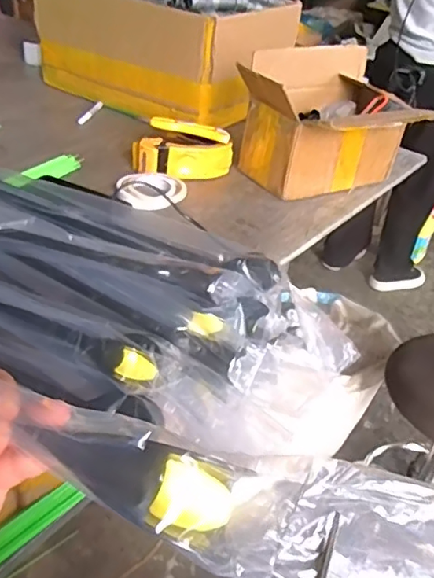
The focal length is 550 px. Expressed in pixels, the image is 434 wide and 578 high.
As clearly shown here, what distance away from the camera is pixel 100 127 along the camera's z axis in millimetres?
1100

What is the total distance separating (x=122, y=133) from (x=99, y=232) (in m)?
0.443

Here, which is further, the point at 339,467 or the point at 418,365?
the point at 418,365

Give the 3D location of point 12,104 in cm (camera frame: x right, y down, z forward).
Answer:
(-44.2, -39.9, 118.9)

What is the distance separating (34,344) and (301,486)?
1.288 feet

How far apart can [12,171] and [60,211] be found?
238mm

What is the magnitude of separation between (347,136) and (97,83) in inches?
22.90

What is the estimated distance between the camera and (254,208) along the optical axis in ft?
2.912

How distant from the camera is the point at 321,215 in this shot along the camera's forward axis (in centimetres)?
88.7

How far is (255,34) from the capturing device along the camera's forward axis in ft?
3.434

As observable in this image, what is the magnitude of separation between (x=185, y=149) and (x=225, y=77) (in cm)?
22.7

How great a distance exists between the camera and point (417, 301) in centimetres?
206.9

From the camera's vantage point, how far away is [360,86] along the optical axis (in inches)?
40.30

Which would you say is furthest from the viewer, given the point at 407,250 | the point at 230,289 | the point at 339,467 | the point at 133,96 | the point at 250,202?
the point at 407,250

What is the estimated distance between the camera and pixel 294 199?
91.7cm

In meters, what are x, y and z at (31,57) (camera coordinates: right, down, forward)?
(-0.467, -0.585, 1.387)

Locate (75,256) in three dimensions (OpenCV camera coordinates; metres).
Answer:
(-0.156, -0.036, 0.610)

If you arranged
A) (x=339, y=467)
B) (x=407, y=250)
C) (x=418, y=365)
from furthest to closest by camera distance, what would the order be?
(x=407, y=250) → (x=418, y=365) → (x=339, y=467)

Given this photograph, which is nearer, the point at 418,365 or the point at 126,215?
the point at 126,215

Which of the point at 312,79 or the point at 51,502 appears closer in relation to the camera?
the point at 312,79

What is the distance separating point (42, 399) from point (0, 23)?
1.841 m

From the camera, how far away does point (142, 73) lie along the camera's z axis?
109.1cm

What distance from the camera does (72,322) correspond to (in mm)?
517
